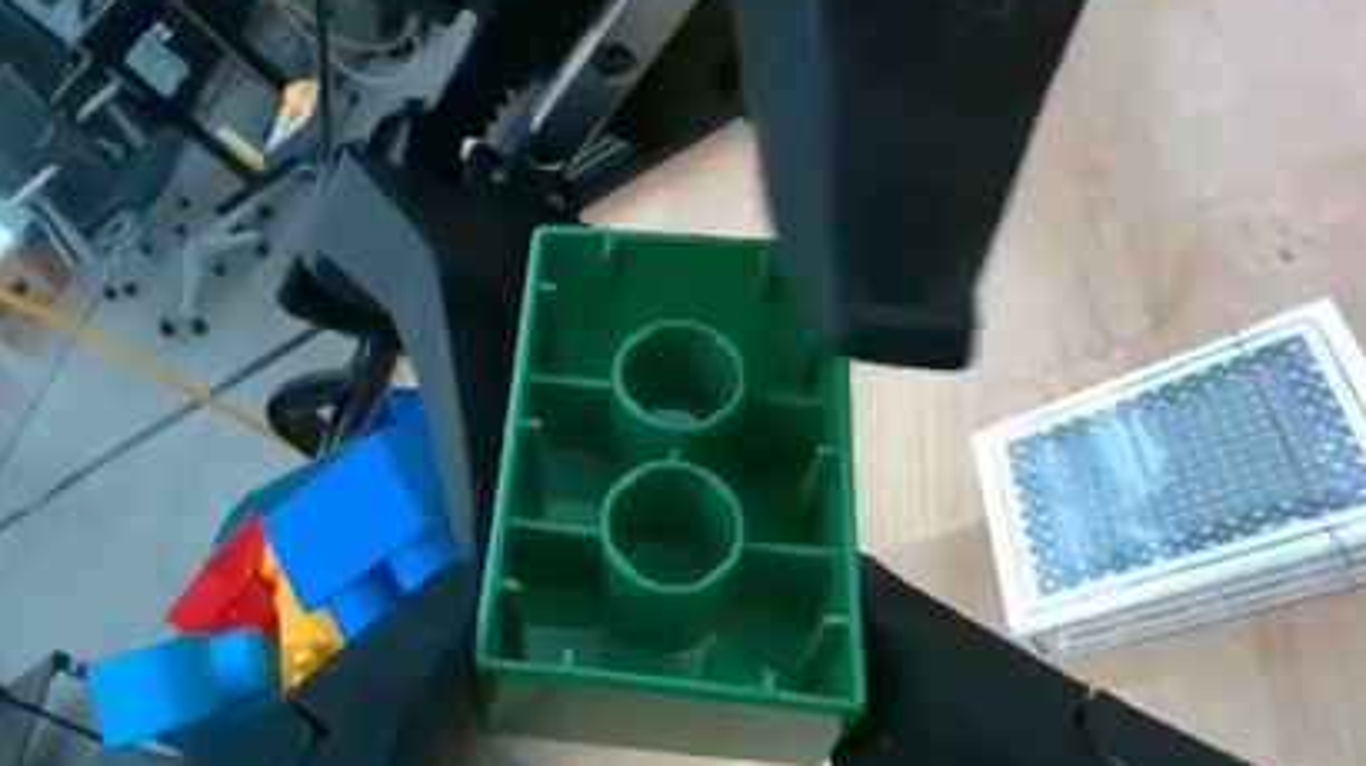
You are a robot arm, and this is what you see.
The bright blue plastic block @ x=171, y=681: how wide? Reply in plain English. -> 30 millimeters, roughly.
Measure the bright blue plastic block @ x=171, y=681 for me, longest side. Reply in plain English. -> Somewhere around 65 millimeters.
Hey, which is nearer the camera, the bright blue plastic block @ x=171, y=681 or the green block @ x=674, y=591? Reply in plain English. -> It looks like the green block is nearer.
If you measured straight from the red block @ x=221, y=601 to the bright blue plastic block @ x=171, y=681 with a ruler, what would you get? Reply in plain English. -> Just about 51 millimeters.
